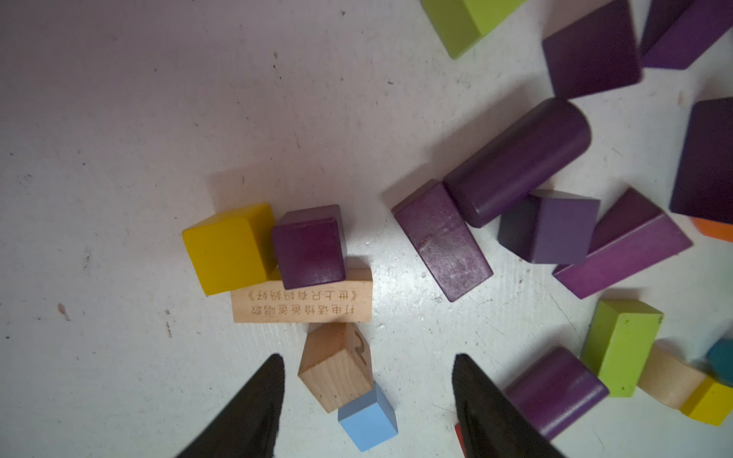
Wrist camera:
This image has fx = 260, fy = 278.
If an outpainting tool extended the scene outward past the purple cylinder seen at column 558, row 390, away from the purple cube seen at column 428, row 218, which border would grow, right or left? right
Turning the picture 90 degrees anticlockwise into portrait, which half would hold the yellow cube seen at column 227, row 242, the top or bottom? bottom
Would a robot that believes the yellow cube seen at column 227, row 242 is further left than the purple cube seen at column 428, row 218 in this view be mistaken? no
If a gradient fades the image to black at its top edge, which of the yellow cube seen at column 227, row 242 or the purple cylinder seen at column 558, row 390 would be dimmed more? the yellow cube
